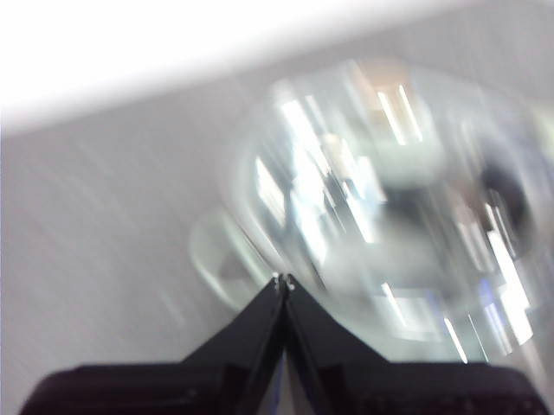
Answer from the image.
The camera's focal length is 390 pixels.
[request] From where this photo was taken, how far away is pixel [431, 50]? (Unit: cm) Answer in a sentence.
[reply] The distance from the camera to pixel [431, 50] is 71.7 cm.
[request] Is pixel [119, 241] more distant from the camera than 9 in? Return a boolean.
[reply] True
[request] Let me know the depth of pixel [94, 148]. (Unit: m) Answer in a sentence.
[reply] The distance from the camera to pixel [94, 148] is 0.611 m.
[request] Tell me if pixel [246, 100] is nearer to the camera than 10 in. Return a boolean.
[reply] False
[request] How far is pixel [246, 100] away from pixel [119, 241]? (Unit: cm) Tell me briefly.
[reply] Straight-line distance, pixel [246, 100] to pixel [119, 241]: 32.4 cm.
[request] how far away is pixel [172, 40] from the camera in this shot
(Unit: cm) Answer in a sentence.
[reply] The estimated depth of pixel [172, 40] from the camera is 70.7 cm.
